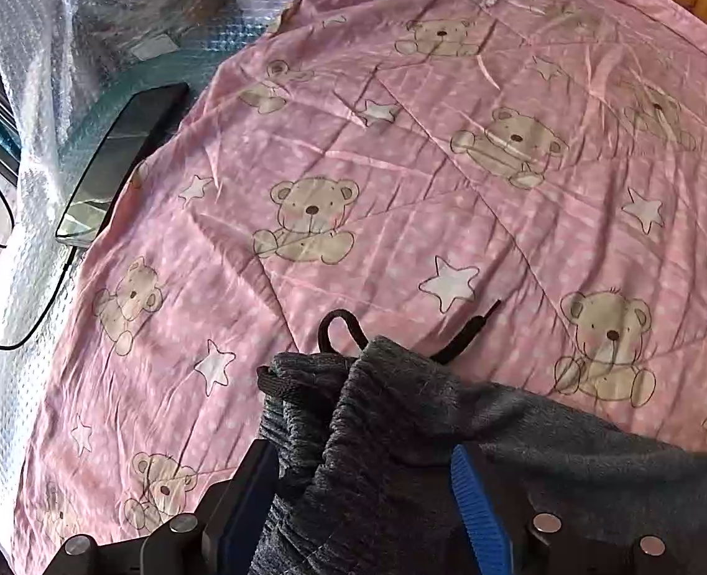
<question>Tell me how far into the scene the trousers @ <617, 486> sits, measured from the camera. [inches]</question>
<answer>4.7 inches</answer>
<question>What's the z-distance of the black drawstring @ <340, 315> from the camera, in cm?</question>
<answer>19.0 centimetres</answer>
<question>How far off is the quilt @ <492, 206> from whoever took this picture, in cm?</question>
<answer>19.0 centimetres</answer>
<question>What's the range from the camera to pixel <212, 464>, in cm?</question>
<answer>17.9 centimetres</answer>
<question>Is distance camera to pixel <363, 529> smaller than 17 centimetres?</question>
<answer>yes</answer>
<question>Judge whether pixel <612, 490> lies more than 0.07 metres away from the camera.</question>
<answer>yes</answer>
